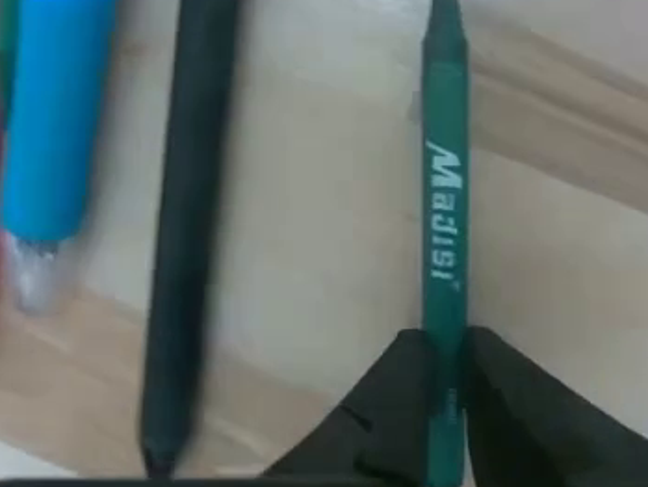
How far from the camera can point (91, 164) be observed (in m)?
0.112

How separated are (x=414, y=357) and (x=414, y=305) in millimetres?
17

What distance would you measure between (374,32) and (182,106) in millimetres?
34

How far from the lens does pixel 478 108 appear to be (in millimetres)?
99

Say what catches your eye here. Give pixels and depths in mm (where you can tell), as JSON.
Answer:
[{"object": "green pen", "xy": [440, 192], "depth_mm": 91}, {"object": "black pen", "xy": [201, 155], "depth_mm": 104}, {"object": "blue marker", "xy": [58, 80], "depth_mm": 104}, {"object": "barrel", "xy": [440, 400]}]

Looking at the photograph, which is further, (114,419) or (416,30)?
(114,419)

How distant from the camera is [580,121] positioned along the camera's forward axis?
0.317ft

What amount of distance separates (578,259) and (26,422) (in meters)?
0.109

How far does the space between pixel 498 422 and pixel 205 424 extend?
0.202ft

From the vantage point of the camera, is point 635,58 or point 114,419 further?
point 114,419

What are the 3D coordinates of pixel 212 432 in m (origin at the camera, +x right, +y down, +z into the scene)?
(-0.021, 0.036, 0.116)

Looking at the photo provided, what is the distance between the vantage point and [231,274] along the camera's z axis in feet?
0.364

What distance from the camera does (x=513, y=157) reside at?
99 millimetres

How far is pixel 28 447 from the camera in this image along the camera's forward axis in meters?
0.124

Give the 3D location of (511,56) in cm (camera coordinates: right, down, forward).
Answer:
(3.1, -3.1, 9.7)

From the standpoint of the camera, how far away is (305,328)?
0.362 feet

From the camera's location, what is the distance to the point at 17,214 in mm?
108
